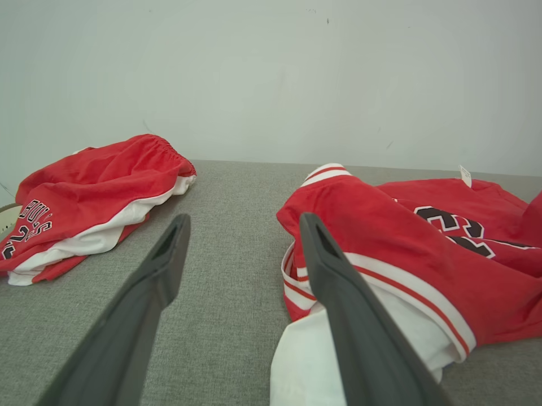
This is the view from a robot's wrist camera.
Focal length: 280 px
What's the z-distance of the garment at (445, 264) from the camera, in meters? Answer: It's roughly 0.190 m from the lens.
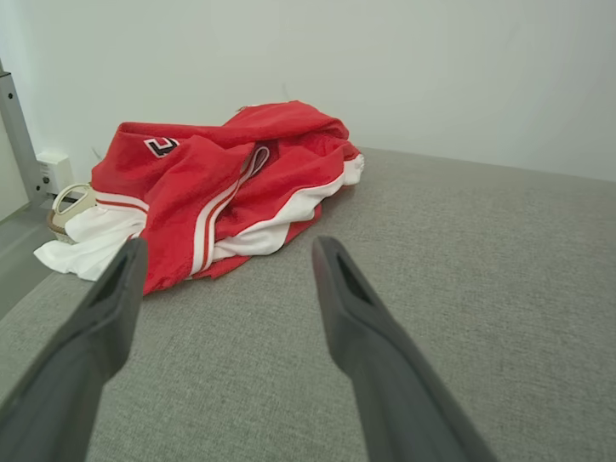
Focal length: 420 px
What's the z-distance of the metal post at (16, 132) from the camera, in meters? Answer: It's roughly 0.731 m from the lens.
